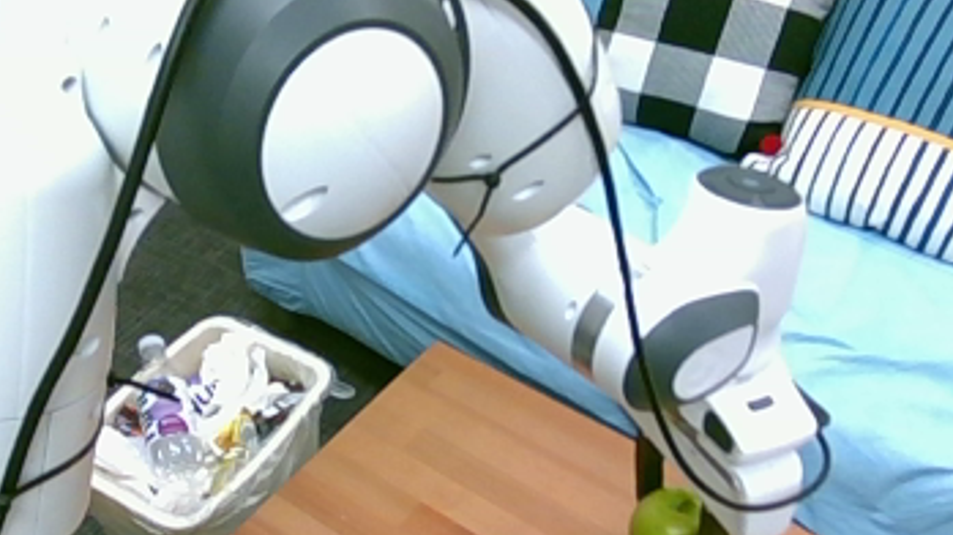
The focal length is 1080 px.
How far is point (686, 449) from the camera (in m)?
0.845
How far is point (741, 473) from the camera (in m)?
0.767
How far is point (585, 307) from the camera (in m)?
0.702
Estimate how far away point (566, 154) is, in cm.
49.6
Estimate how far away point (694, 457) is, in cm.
83.6
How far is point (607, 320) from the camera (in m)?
0.690
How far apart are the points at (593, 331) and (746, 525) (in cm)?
21.1
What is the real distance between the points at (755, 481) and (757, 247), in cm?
17.4
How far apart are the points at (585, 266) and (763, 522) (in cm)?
24.6
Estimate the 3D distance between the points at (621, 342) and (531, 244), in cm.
9.7
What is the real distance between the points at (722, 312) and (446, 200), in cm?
24.5
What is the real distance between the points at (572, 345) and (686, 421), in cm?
17.4
